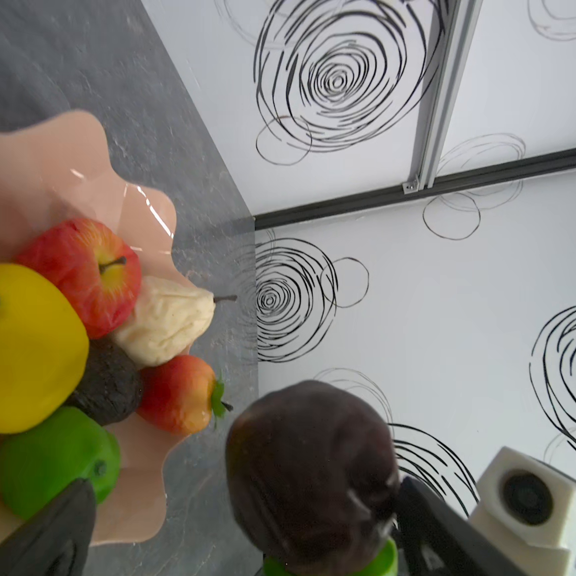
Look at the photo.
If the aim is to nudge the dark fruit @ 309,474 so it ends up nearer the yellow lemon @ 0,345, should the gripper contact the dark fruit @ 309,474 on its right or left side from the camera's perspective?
Right.
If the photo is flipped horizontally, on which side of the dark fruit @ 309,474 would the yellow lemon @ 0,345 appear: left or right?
Right.
